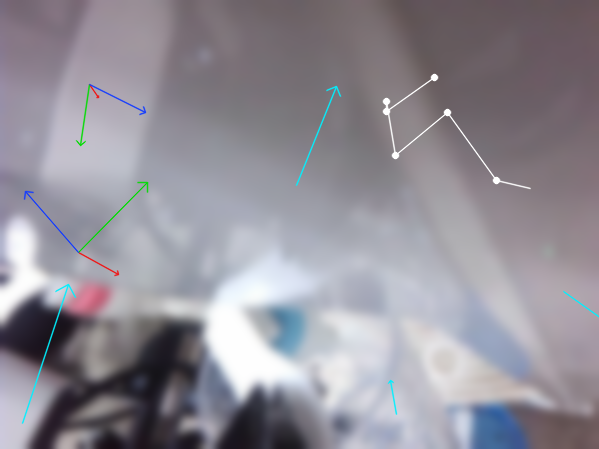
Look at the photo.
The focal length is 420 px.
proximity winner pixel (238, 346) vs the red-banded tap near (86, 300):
pixel (238, 346)
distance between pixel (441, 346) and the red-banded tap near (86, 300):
213 millimetres
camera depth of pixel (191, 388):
185 millimetres
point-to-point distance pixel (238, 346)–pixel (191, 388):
91 millimetres
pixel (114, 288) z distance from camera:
193 millimetres
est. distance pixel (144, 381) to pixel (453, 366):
190 millimetres
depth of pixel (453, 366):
274 millimetres
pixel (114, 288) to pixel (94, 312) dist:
14 millimetres
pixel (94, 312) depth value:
191 millimetres
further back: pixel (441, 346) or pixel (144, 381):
pixel (441, 346)
